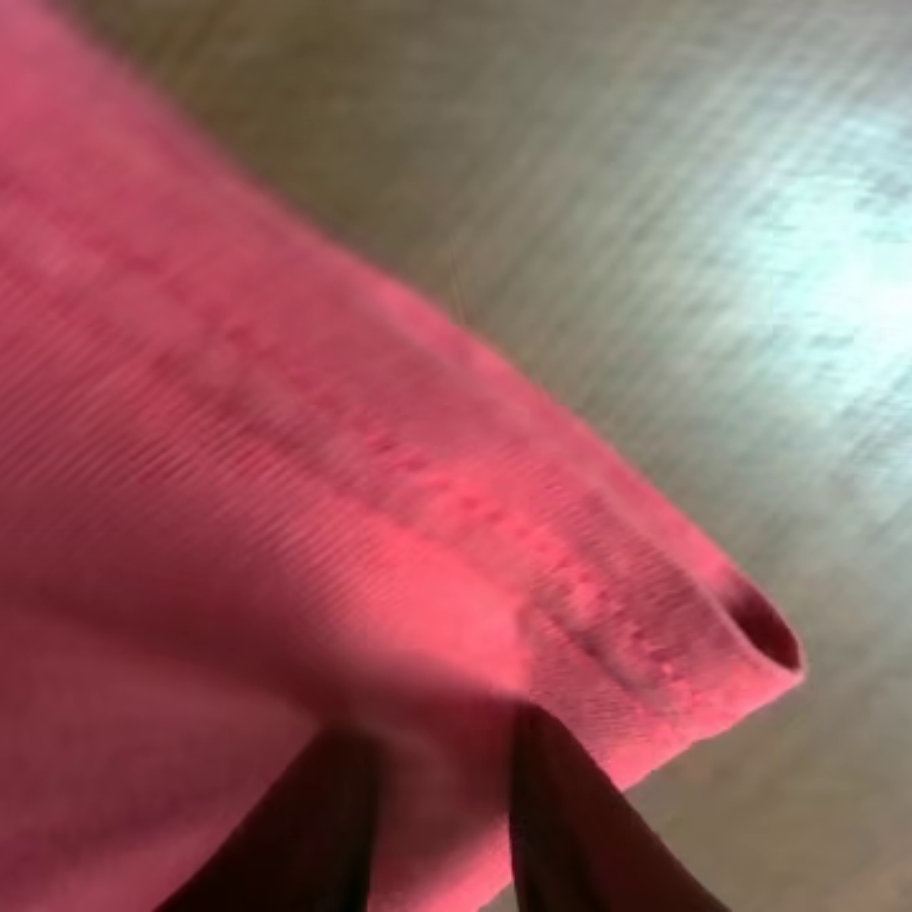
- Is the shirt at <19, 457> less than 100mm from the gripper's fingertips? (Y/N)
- Y
